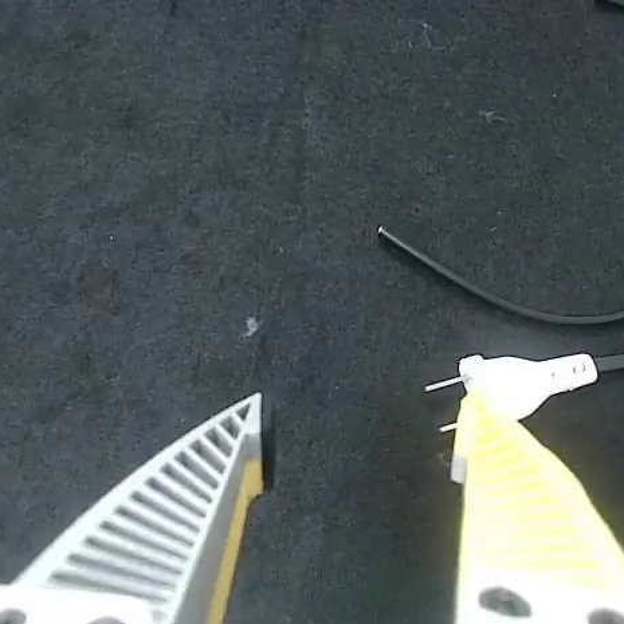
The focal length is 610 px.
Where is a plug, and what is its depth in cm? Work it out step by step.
Pixel: (515, 379)
Opposite edges: (528, 360), (529, 415)
Apparent size = sqrt((529 - 528)**2 + (415 - 360)**2) = 55 px
Physical size ~ 1.6 cm
Distance from the camera = focal length * physical size / apparent size = 610 * 1.6 / 55 = 17.7 cm
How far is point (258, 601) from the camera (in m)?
0.171
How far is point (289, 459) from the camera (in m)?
0.182
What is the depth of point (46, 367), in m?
0.190
